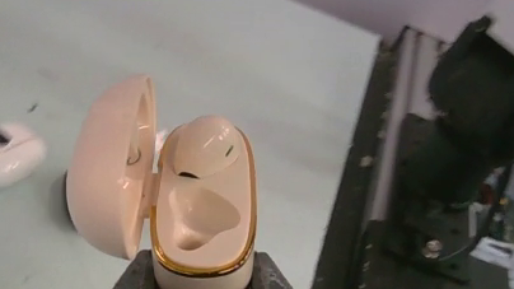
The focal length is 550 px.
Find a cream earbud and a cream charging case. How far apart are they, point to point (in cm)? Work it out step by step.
Cream earbud: pixel (208, 140), depth ≈ 12.7 cm
Cream charging case: pixel (200, 210), depth ≈ 12.1 cm
Difference in the image plane ≈ 1.6 cm
Depth difference = 12.7 - 12.1 = 0.6 cm
Distance = √(difference in the image plane² + depth difference²) = √(1.6² + 0.6²) = 1.7 cm
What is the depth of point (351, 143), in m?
0.518
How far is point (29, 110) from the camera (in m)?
0.433
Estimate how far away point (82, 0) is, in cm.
56.3
